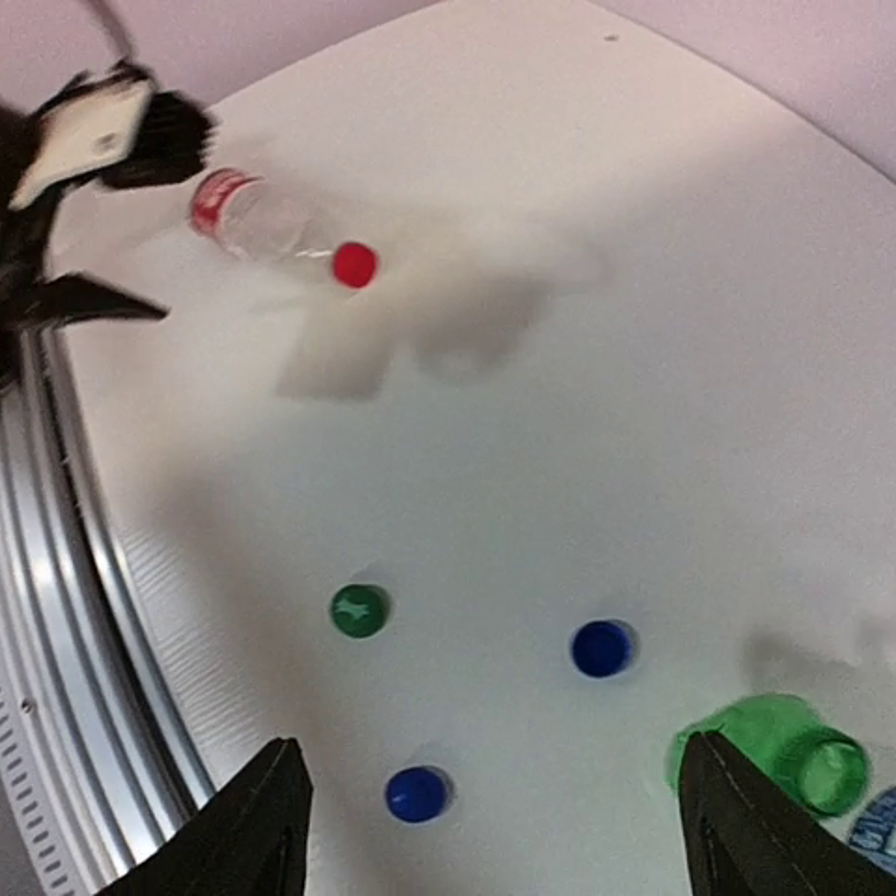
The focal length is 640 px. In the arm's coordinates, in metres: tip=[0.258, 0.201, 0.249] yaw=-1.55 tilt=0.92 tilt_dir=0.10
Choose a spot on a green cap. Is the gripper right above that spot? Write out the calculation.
Green cap: pixel (361, 605)
Spot straight below the gripper: (543, 761)
Error right in the image: about -0.096 m
Error up in the image: about 0.086 m
Image right, in the arm's axes = (cos(yaw), sin(yaw)) = (cos(-1.55), sin(-1.55)) = (0.021, -1.000)
Image up, in the arm's axes = (-sin(yaw), cos(yaw)) = (1.000, 0.021)
Move = error right * image right + error up * image up = -0.096 * (0.021, -1.000) + 0.086 * (1.000, 0.021) = (0.084, 0.098) m
New position = tip + move = (0.258, 0.201) + (0.084, 0.098) = (0.342, 0.299) m
Distance to move = sqrt(0.084^2 + 0.098^2) = 0.129 m
Lined up (within 0.02 m)? 0.129 >= 0.02, so no
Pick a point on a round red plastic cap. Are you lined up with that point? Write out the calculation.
Round red plastic cap: pixel (357, 262)
Spot straight below the gripper: (543, 761)
Error right in the image: about -0.110 m
Error up in the image: about 0.315 m
Image right, in the arm's axes = (cos(yaw), sin(yaw)) = (cos(-1.55), sin(-1.55)) = (0.021, -1.000)
Image up, in the arm's axes = (-sin(yaw), cos(yaw)) = (1.000, 0.021)
Move = error right * image right + error up * image up = -0.110 * (0.021, -1.000) + 0.315 * (1.000, 0.021) = (0.313, 0.117) m
New position = tip + move = (0.258, 0.201) + (0.313, 0.117) = (0.571, 0.318) m
Distance to move = sqrt(0.313^2 + 0.117^2) = 0.334 m
Lined up (within 0.02 m)? 0.334 >= 0.02, so no
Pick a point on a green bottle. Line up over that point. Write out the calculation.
Green bottle: pixel (816, 764)
Spot straight below the gripper: (543, 761)
Error right in the image: about 0.087 m
Error up in the image: about -0.009 m
Image right, in the arm's axes = (cos(yaw), sin(yaw)) = (cos(-1.55), sin(-1.55)) = (0.021, -1.000)
Image up, in the arm's axes = (-sin(yaw), cos(yaw)) = (1.000, 0.021)
Move = error right * image right + error up * image up = 0.087 * (0.021, -1.000) + (-0.009) * (1.000, 0.021) = (-0.007, -0.087) m
New position = tip + move = (0.258, 0.201) + (-0.007, -0.087) = (0.251, 0.114) m
Distance to move = sqrt((-0.007)^2 + (-0.087)^2) = 0.087 m
Already lined up (within 0.02 m)? 0.087 >= 0.02, so no
